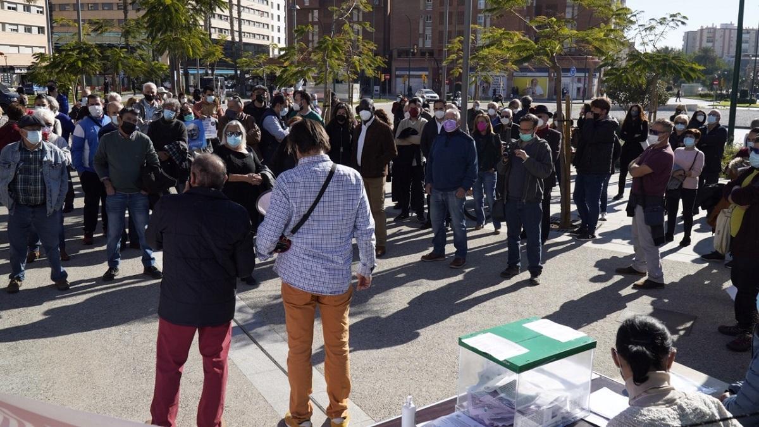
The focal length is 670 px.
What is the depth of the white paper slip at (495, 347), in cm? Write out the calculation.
Edges: (462, 341), (528, 351)
Actual span ≈ 32.2 cm
Span in pixels = √((528 - 462)² + (351 - 341)²) = 67 px
Distance = focal length × actual span / span in pixels = 670 × 32.2 / 67 = 322.0 cm
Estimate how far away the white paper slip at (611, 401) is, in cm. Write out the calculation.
Edges: (590, 393), (624, 409)
Actual span ≈ 19.1 cm
Span in pixels = √((624 - 590)² + (409 - 393)²) = 38 px
Distance = focal length × actual span / span in pixels = 670 × 19.1 / 38 = 336.8 cm
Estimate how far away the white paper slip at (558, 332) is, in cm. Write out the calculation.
Edges: (523, 324), (586, 335)
Actual span ≈ 32.6 cm
Span in pixels = √((586 - 523)² + (335 - 324)²) = 64 px
Distance = focal length × actual span / span in pixels = 670 × 32.6 / 64 = 341.3 cm
